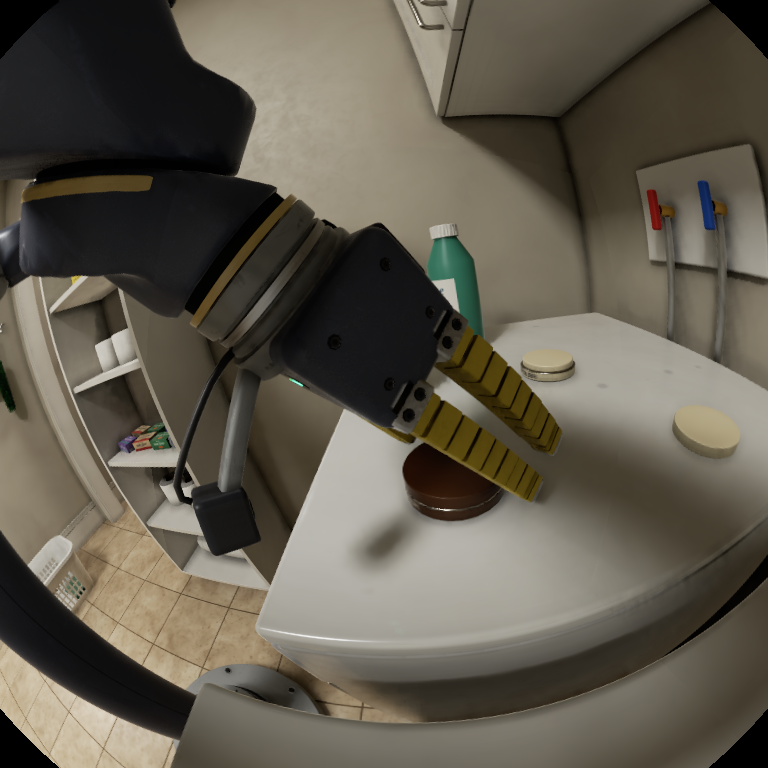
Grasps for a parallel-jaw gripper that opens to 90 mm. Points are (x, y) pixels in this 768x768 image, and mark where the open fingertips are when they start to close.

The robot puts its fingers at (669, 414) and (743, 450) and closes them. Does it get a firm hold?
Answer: Yes

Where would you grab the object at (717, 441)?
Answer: [[666, 418], [744, 448]]

